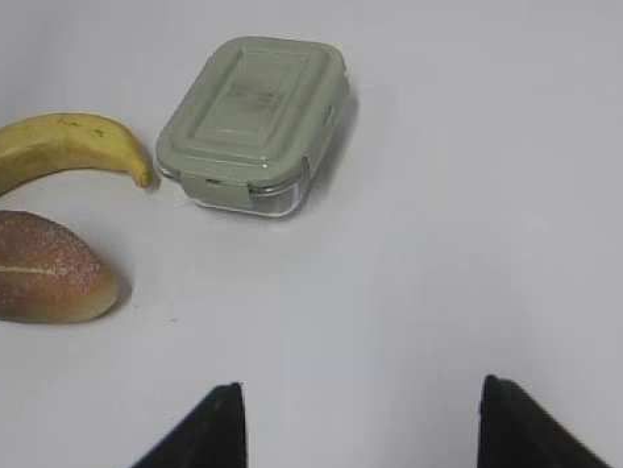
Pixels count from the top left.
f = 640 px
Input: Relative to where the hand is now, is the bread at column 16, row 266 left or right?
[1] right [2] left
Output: 2
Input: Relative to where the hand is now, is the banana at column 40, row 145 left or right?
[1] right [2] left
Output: 2
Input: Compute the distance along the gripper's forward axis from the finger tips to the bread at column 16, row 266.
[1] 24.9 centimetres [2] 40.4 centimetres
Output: 1
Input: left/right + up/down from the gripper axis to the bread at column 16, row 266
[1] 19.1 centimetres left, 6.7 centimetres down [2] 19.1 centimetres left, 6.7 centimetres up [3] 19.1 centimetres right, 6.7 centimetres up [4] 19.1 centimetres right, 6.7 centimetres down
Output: 1
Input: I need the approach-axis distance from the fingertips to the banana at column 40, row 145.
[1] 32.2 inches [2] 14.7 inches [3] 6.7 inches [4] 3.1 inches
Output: 2
